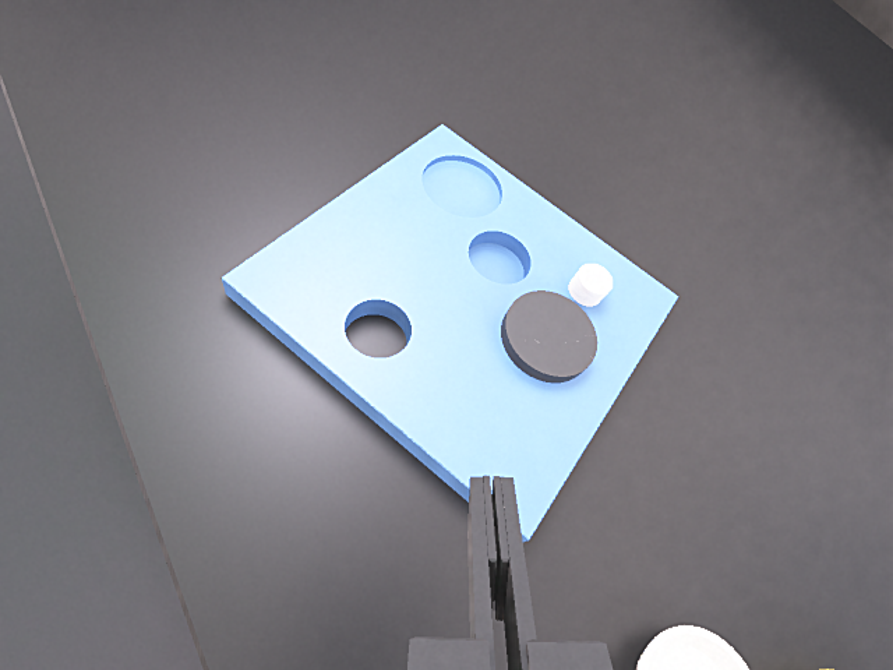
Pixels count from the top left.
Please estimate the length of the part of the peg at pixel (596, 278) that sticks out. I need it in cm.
1.4

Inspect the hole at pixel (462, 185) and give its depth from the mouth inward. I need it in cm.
0.4

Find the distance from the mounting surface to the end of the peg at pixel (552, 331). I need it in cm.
0.8

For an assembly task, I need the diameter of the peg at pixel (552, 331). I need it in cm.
5.3

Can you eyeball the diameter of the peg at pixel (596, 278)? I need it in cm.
2.1

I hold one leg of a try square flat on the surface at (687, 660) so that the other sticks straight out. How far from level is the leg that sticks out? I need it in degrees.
90

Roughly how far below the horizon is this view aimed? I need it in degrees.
59

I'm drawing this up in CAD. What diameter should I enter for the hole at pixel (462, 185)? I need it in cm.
5.3

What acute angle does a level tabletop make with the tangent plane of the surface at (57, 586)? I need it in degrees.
0

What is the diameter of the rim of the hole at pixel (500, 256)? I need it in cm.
3.9

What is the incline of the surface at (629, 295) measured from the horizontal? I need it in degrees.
0

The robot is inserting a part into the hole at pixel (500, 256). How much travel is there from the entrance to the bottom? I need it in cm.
1.2

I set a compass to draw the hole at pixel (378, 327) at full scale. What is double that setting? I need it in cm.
3.4

